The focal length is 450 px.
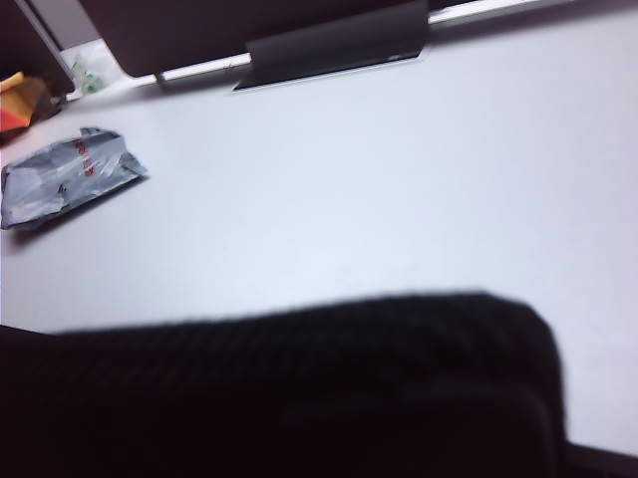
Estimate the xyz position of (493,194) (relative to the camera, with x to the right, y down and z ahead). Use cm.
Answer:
(15.7, -4.0, 42.2)

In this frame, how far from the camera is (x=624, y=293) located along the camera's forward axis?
0.30 metres

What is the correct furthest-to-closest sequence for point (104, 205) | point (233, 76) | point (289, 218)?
point (233, 76), point (104, 205), point (289, 218)

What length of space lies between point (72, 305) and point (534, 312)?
0.48 m

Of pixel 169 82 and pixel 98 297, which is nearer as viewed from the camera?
pixel 98 297

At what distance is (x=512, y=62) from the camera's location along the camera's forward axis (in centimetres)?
60.2

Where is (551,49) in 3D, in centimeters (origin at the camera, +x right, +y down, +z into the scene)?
(29.6, -24.6, 59.3)

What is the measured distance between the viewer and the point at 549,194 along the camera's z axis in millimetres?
398

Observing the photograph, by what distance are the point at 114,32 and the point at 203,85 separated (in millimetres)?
269

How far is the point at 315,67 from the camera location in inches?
32.92

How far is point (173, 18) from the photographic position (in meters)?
0.97

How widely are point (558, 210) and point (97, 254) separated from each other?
53.5 cm

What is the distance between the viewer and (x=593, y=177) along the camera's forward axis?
0.40 metres

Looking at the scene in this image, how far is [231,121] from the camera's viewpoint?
782mm

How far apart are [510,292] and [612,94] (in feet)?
0.95

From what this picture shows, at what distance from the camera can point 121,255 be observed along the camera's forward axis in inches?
22.32

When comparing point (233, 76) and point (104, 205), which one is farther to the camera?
point (233, 76)

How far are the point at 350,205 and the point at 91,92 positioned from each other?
1.16m

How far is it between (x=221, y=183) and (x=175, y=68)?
1.919 feet

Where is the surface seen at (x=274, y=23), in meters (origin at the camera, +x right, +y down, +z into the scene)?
(-0.098, -0.420, 0.892)

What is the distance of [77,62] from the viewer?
4.236ft

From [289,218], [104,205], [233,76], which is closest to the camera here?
[289,218]
